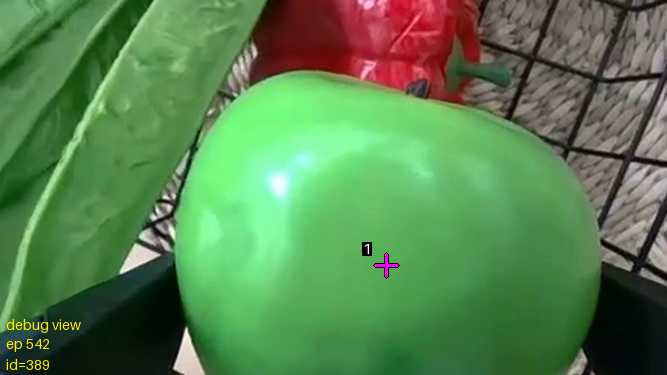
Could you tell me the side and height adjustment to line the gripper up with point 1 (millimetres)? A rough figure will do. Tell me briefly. 4 mm left and 20 mm up, roughly.
